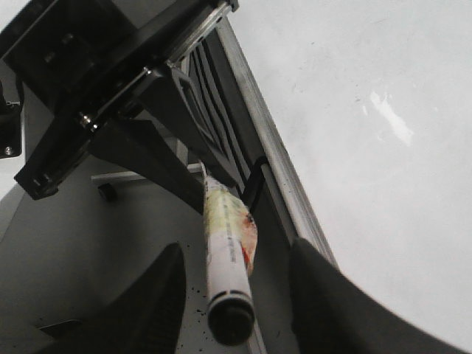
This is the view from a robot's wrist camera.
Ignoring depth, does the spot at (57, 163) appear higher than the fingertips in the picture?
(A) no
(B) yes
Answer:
(B) yes
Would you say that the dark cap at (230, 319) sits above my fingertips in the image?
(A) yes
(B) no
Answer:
(B) no
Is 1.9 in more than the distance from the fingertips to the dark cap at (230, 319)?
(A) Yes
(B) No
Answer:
(A) Yes
